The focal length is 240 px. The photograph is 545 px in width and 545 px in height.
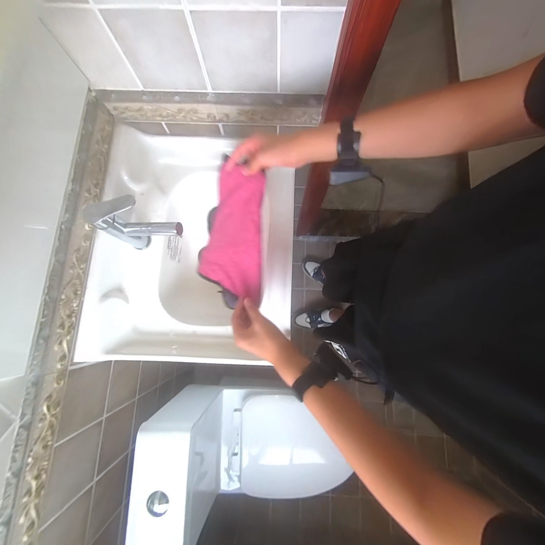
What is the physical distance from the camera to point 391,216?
4.790ft

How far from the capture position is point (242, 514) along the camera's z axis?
130.8 centimetres

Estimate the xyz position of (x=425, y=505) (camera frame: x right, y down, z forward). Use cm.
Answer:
(16.0, 24.4, 25.4)

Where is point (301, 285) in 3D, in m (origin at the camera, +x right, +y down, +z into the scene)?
(0.177, 0.079, 1.455)

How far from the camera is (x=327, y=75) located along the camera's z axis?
0.497m

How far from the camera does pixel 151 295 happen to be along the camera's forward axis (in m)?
0.649

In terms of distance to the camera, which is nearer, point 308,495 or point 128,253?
point 128,253

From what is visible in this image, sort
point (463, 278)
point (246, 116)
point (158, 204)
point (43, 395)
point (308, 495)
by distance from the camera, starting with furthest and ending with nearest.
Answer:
point (308, 495), point (158, 204), point (246, 116), point (43, 395), point (463, 278)

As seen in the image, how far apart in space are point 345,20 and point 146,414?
119.2cm

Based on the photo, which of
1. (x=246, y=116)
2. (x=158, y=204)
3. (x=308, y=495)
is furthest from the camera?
(x=308, y=495)

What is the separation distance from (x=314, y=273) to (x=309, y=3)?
112.2 cm

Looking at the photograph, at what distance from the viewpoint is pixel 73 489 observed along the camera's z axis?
0.567 m

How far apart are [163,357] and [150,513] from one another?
0.424 m

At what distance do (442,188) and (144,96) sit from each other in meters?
1.465

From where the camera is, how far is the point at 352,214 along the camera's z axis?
1.463 metres

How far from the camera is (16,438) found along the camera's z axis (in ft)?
1.396

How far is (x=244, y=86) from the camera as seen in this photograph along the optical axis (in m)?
0.519

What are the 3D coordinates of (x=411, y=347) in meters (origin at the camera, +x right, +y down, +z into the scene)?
(0.185, 0.099, 0.323)

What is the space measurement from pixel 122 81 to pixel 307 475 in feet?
4.656

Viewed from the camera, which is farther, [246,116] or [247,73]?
[246,116]

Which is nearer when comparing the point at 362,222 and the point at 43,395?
the point at 43,395

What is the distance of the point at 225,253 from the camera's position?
0.550 meters

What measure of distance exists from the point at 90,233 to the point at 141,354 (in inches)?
12.00
